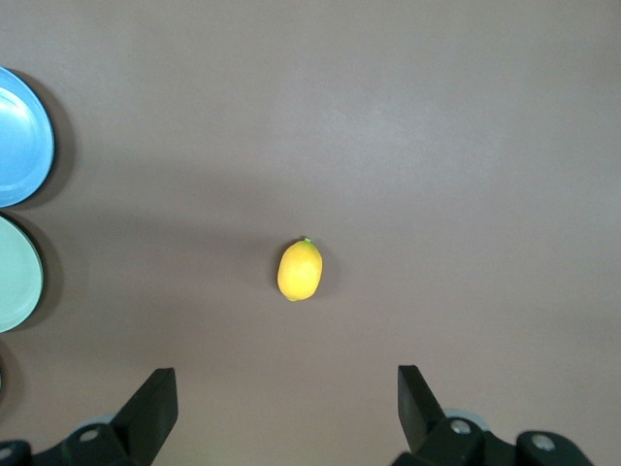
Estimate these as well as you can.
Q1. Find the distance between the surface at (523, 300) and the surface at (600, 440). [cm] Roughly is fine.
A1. 30 centimetres

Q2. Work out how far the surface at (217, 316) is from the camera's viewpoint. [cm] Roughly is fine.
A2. 59 centimetres

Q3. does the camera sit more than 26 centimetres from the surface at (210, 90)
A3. yes

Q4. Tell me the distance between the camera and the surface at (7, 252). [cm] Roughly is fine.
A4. 55 centimetres

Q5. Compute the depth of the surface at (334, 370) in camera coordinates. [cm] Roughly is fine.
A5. 61 centimetres

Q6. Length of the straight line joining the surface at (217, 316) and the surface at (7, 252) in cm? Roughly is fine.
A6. 32 centimetres

